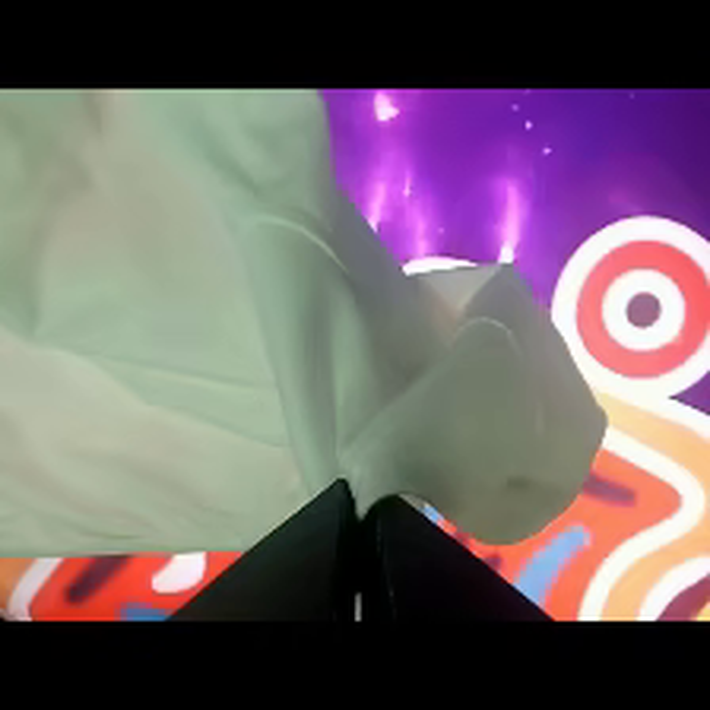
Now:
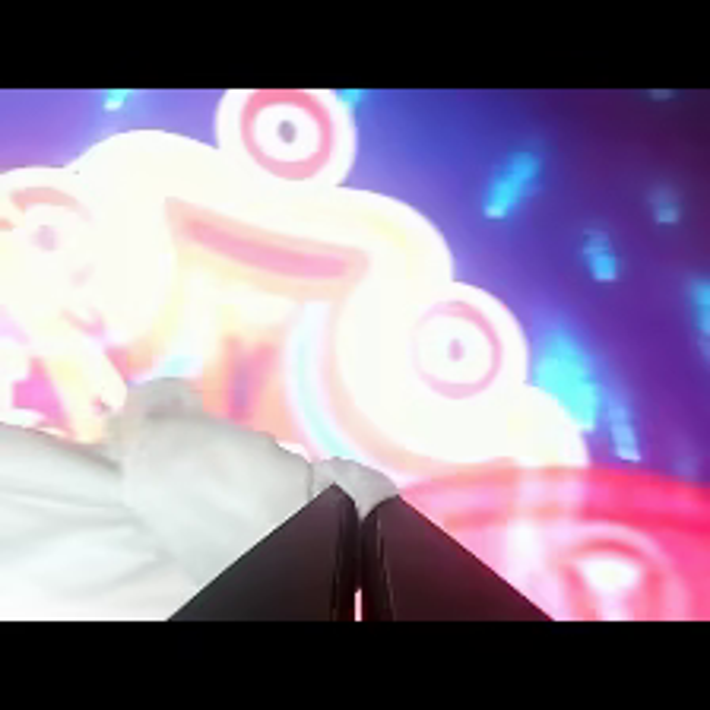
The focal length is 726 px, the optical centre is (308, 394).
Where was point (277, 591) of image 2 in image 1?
on the gripper
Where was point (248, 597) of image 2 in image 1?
on the gripper
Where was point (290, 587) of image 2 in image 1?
on the gripper
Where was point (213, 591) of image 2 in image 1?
on the gripper
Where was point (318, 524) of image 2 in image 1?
on the gripper
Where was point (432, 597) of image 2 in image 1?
on the gripper
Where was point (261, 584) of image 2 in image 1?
on the gripper
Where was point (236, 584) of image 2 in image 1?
on the gripper
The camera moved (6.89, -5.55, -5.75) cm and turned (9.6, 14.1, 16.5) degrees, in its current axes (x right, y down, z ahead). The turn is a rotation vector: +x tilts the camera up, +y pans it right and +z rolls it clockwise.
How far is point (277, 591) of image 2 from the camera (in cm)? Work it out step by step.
Same point in image 1: it moves with the camera, so can't triangulate
Depth ≈ 10.6 cm
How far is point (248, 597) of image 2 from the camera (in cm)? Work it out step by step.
Same point in image 1: it moves with the camera, so can't triangulate
Depth ≈ 10.4 cm
